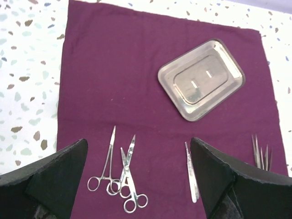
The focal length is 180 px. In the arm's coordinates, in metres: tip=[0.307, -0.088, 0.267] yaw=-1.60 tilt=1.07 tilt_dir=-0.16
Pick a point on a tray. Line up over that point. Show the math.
Tray: at (201, 80)
Spot straight below the gripper: (114, 146)
Gap right in the picture: about 0.228 m
Gap up in the picture: about 0.181 m
Picture right, in the arm's axes = (cos(yaw), sin(yaw)) = (cos(-1.60), sin(-1.60)) = (-0.029, -1.000)
Picture up, in the arm's axes = (-sin(yaw), cos(yaw)) = (1.000, -0.029)
Move = gap right * picture right + gap up * picture up = 0.228 * (-0.029, -1.000) + 0.181 * (1.000, -0.029) = (0.174, -0.233) m
Target = tip + move = (0.307, -0.088) + (0.174, -0.233) = (0.481, -0.321) m
Length of the move = sqrt(0.174^2 + (-0.233)^2) = 0.291 m
Lined up to begin with (within 0.02 m)? 0.291 >= 0.02, so no
